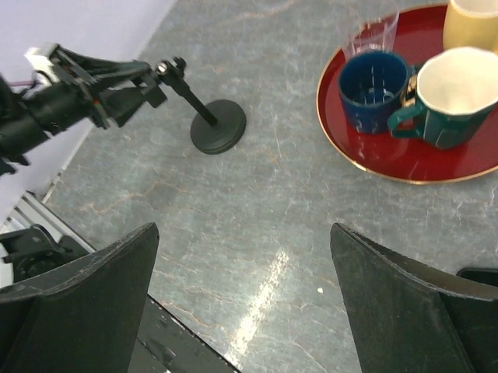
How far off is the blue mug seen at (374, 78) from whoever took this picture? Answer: 0.434 m
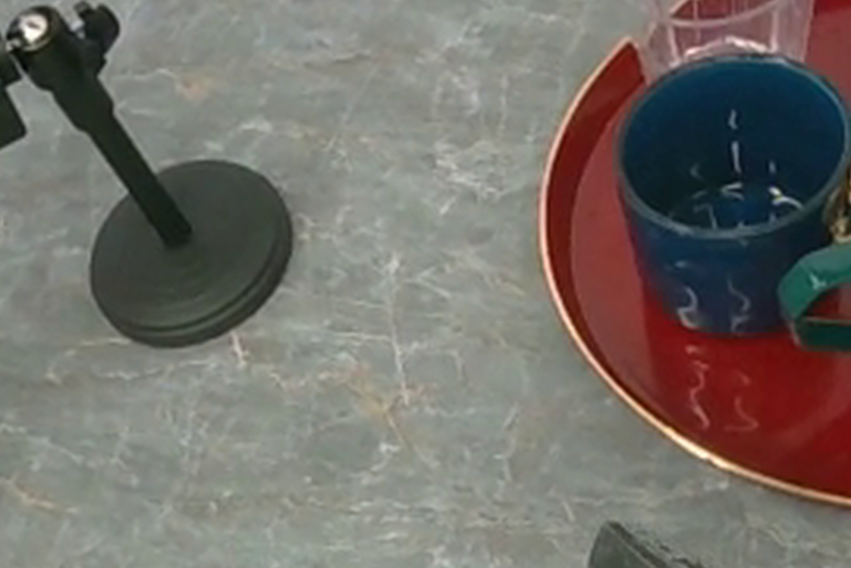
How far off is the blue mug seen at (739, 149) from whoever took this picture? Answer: 0.513 m
